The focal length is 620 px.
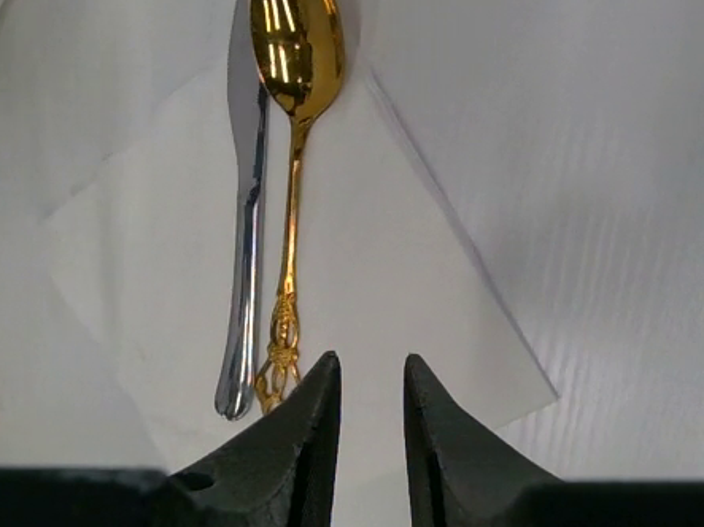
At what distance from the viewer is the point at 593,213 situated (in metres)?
0.223

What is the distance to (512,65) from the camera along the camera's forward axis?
22.9 centimetres

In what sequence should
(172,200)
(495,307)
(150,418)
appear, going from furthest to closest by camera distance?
1. (150,418)
2. (172,200)
3. (495,307)

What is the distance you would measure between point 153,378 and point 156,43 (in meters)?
0.165

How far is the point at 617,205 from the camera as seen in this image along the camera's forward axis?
0.219 m

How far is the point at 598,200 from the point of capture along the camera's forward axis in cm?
22.2

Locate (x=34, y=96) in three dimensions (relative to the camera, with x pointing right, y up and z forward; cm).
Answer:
(-16.4, 8.6, 33.2)

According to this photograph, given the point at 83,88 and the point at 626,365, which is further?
the point at 83,88

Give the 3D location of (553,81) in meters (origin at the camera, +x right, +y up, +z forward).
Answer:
(0.073, 0.065, 0.223)

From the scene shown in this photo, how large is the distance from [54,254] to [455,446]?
310 mm

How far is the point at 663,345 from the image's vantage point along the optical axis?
21.9 cm

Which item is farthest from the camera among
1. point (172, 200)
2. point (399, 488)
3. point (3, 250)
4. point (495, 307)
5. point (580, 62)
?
point (3, 250)

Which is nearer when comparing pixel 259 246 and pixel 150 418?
pixel 259 246

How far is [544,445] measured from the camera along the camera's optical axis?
0.243 m

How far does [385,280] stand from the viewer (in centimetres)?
26.2

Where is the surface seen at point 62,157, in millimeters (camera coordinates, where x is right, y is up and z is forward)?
(-149, 54, 330)

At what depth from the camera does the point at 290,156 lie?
272 mm

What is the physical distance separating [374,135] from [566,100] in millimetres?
76

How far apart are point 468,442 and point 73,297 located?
302 mm

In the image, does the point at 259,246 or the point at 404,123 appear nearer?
the point at 404,123

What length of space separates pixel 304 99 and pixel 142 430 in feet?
0.656

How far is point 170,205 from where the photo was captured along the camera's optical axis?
0.997 feet

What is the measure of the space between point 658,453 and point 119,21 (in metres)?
0.301
